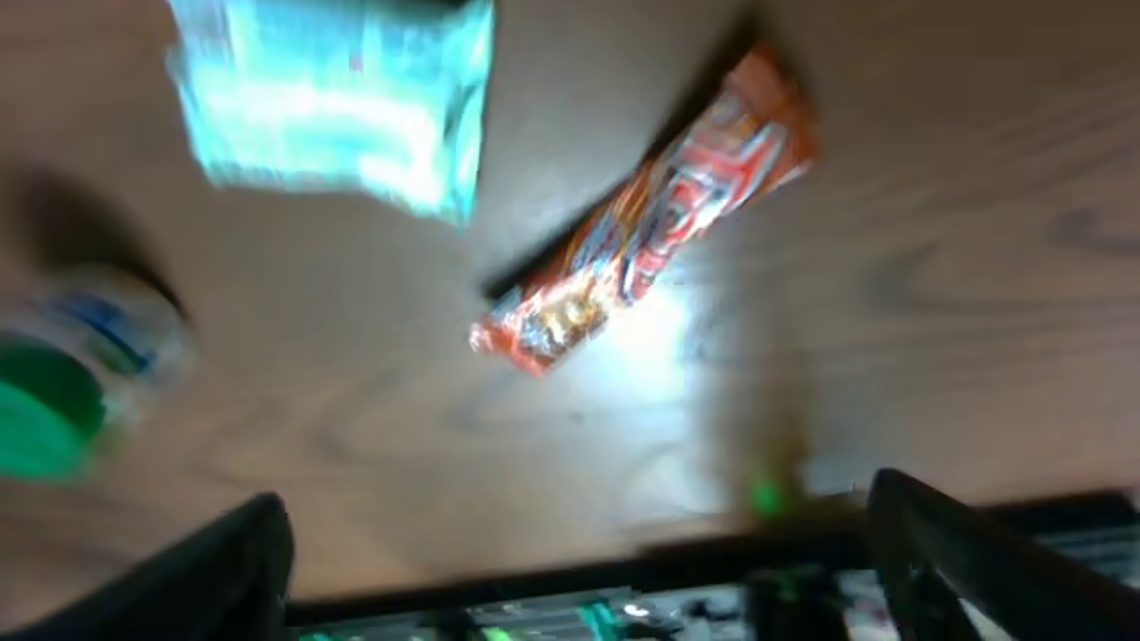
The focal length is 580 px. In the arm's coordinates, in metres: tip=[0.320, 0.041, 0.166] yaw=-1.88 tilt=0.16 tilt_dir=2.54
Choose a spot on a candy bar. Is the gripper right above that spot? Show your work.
Candy bar: pixel (651, 214)
Going straight down, the gripper lands at: (587, 168)
Gap right in the image ≈ 0.026 m
Gap up in the image ≈ -0.010 m
Image right, in the arm's axes = (cos(yaw), sin(yaw)) = (cos(-1.88), sin(-1.88)) = (-0.304, -0.953)
Image up, in the arm's axes = (-sin(yaw), cos(yaw)) = (0.953, -0.304)
Move = gap right * image right + gap up * image up = 0.026 * (-0.304, -0.953) + (-0.010) * (0.953, -0.304) = (-0.017, -0.022) m
New position = tip + move = (0.320, 0.041) + (-0.017, -0.022) = (0.303, 0.019) m
Length of the move = sqrt((-0.017)^2 + (-0.022)^2) = 0.028 m
Lined up (within 0.02 m)? 0.028 >= 0.02, so no
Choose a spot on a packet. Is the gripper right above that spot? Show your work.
Packet: pixel (341, 97)
Going straight down, the gripper lands at: (587, 168)
Gap right in the image ≈ -0.088 m
Gap up in the image ≈ 0.035 m
Image right, in the arm's axes = (cos(yaw), sin(yaw)) = (cos(-1.88), sin(-1.88)) = (-0.304, -0.953)
Image up, in the arm's axes = (-sin(yaw), cos(yaw)) = (0.953, -0.304)
Move = gap right * image right + gap up * image up = -0.088 * (-0.304, -0.953) + 0.035 * (0.953, -0.304) = (0.060, 0.073) m
New position = tip + move = (0.320, 0.041) + (0.060, 0.073) = (0.380, 0.114) m
Length of the move = sqrt(0.060^2 + 0.073^2) = 0.094 m
Lined up (within 0.02 m)? 0.094 >= 0.02, so no
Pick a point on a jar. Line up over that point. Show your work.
Jar: pixel (45, 401)
Going straight down, the gripper lands at: (587, 168)
Gap right in the image ≈ -0.220 m
Gap up in the image ≈ -0.077 m
Image right, in the arm's axes = (cos(yaw), sin(yaw)) = (cos(-1.88), sin(-1.88)) = (-0.304, -0.953)
Image up, in the arm's axes = (-sin(yaw), cos(yaw)) = (0.953, -0.304)
Move = gap right * image right + gap up * image up = -0.220 * (-0.304, -0.953) + (-0.077) * (0.953, -0.304) = (-0.007, 0.233) m
New position = tip + move = (0.320, 0.041) + (-0.007, 0.233) = (0.313, 0.274) m
Length of the move = sqrt((-0.007)^2 + 0.233^2) = 0.233 m
Lined up before the move (within 0.02 m)? 0.233 >= 0.02, so no
